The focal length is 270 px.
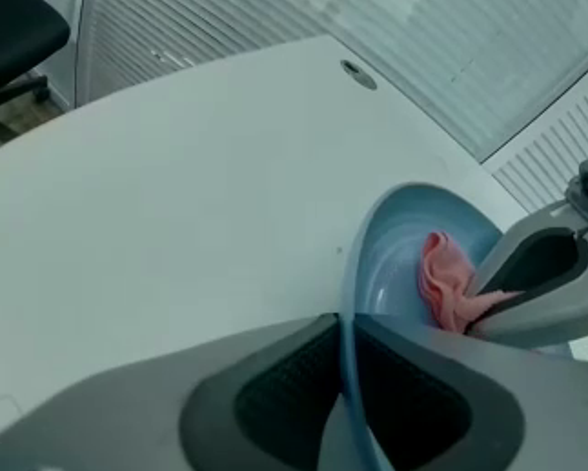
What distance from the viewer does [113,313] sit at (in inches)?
3.64

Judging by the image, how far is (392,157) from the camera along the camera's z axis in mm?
263

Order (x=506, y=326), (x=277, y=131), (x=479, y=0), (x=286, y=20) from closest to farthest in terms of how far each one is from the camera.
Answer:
(x=506, y=326) → (x=277, y=131) → (x=479, y=0) → (x=286, y=20)

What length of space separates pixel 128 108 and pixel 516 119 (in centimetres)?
58.2

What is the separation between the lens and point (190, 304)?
110mm

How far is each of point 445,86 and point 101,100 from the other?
1.671 feet

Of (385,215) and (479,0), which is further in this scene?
(479,0)

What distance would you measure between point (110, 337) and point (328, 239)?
0.386ft

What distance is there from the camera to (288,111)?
0.207 metres

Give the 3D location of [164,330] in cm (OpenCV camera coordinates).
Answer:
(-4.8, 3.6, 10.0)

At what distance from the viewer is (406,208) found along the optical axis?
0.182 meters

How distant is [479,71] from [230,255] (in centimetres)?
51.2

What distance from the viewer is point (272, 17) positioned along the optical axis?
0.441 metres

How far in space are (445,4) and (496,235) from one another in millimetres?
401

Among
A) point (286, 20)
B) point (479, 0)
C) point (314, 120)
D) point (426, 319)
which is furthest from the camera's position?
point (286, 20)

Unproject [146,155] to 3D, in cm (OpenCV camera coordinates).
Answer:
(-7.3, -3.6, 12.6)

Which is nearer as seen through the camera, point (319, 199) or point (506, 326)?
point (506, 326)

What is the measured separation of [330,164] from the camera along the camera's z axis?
0.661 feet

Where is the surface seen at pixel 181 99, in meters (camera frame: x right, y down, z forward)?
(-0.072, -0.080, 0.153)

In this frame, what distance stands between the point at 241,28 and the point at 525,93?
58.6cm

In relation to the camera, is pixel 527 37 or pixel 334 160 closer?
pixel 334 160

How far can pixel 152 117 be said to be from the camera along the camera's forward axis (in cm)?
13.6

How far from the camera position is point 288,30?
44.7 centimetres
